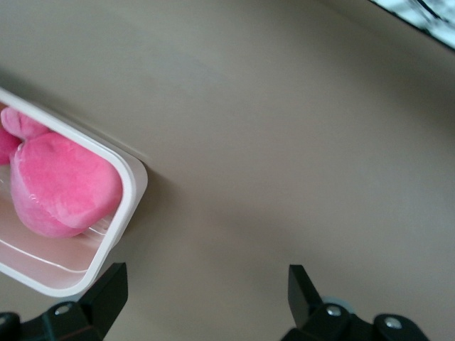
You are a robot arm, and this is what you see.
### Tell me the horizontal and vertical moves to align the end effector with the toy at (65, 187). Answer in centimetres. Roughly is fine.
23 centimetres left; 1 centimetre up.

### What's the sideways correction so the jaws line up with the box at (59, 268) in centimetres? Roughly is fine.
26 centimetres left.

### Along the gripper's forward direction, how far do the fingertips have left to the toy at (65, 187) in centimetres? Roughly is fine.
Approx. 25 centimetres.

### What distance along the pointing axis separates the jaws from the box in centimetres? Roughly is fine.
Approx. 27 centimetres.

